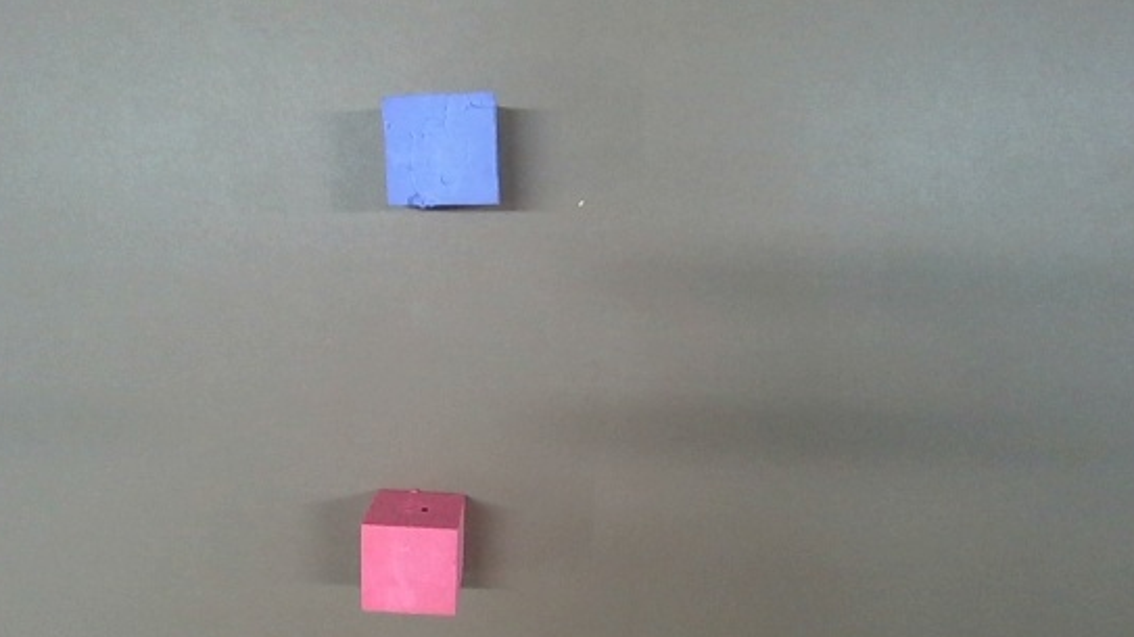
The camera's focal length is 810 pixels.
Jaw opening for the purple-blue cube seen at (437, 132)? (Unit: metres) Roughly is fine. roughly 0.06 metres
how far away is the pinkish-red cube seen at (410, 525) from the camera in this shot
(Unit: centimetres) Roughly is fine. 50 centimetres.
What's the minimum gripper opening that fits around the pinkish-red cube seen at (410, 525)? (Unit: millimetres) Best guess: 62 millimetres.
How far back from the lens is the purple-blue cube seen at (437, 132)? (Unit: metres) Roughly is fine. I'd say 0.44 metres.
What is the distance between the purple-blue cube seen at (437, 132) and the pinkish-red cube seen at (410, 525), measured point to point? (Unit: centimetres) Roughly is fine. Around 23 centimetres.
